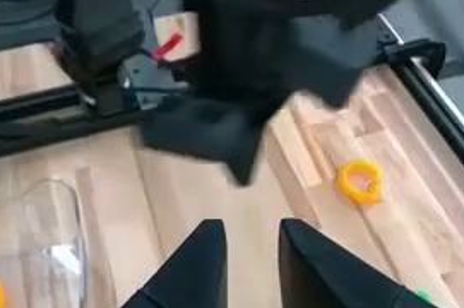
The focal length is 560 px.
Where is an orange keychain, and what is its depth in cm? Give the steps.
Position in the image: (358, 168)
Edges: (338, 182), (380, 182)
Span in the image = 380 - 338 = 42 px
Physical span ≈ 4.7 cm
Depth = focal length * physical span / span in the image = 560 * 4.7 / 42 = 62.7 cm
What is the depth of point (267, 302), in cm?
52.9
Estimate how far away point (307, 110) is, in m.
0.677
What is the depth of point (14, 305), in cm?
53.2
